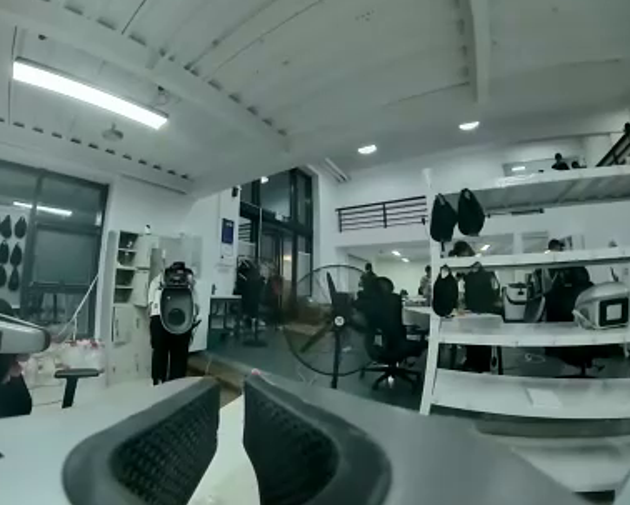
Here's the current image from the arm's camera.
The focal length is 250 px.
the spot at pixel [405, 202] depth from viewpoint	612.9 cm.
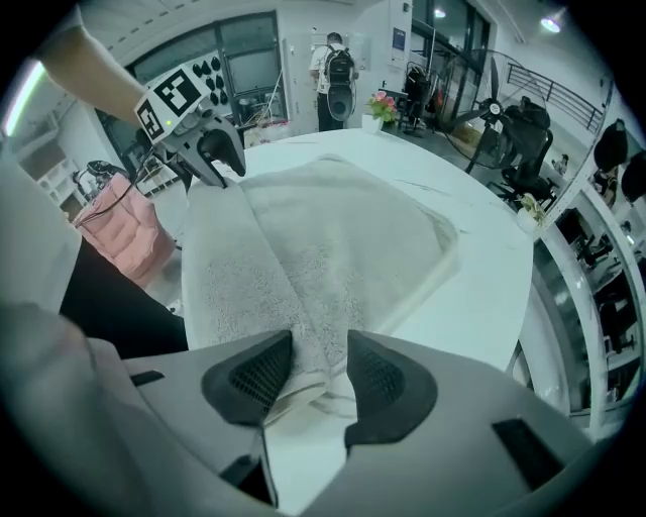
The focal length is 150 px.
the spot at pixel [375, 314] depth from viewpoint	12.8 cm.
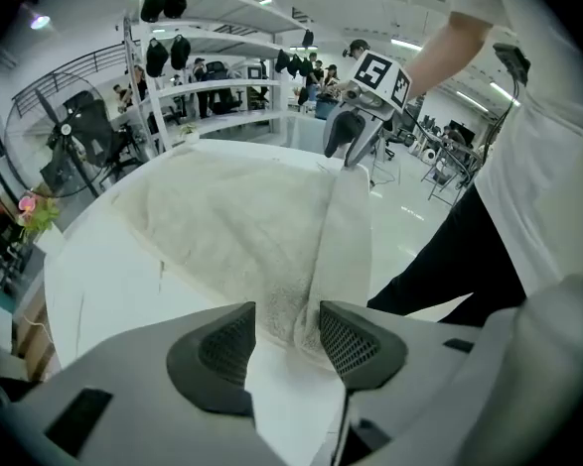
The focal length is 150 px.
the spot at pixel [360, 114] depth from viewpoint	21.0 cm.
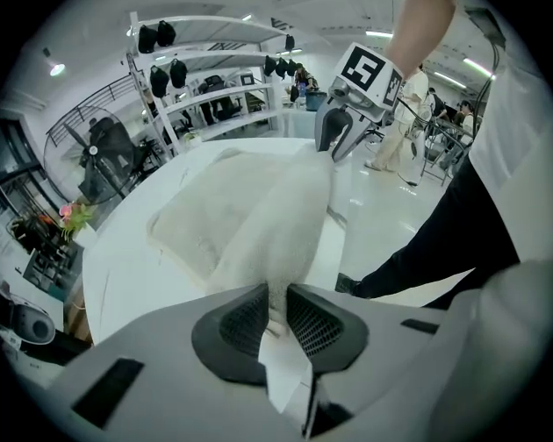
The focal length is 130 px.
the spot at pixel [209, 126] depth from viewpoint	146.2 cm.
